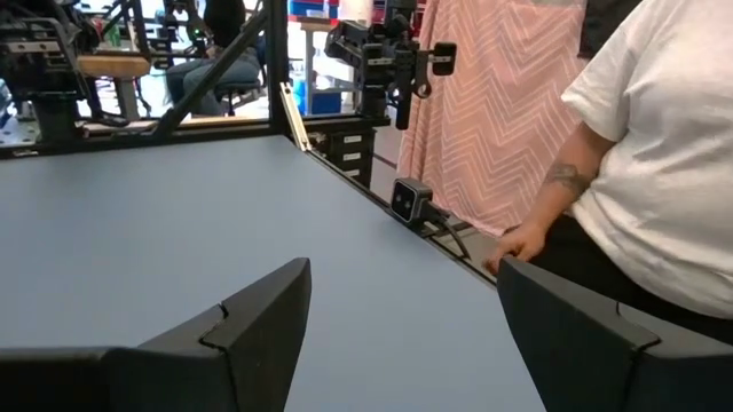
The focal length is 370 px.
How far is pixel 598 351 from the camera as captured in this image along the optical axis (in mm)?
66

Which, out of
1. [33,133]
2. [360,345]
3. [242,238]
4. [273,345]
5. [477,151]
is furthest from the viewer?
[477,151]

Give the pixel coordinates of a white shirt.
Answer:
(663, 149)

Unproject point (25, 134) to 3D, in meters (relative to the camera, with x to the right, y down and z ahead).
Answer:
(-0.519, -0.113, 0.553)

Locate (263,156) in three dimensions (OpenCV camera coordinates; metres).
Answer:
(-0.176, -0.088, 0.615)

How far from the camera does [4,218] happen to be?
1.245 feet

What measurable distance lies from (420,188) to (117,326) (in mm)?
310

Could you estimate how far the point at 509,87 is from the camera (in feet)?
6.736

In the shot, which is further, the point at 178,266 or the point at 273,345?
the point at 178,266

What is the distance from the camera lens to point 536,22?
188.2cm

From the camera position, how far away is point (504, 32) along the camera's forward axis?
200.5cm

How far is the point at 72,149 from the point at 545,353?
703mm

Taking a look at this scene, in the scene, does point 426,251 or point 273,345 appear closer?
point 273,345

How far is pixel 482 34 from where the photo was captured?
2.082 meters

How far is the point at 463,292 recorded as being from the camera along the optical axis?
1.141ft

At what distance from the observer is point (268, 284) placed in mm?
85

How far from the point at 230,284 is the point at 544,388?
0.290 m

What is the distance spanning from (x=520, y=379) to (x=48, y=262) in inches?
15.95
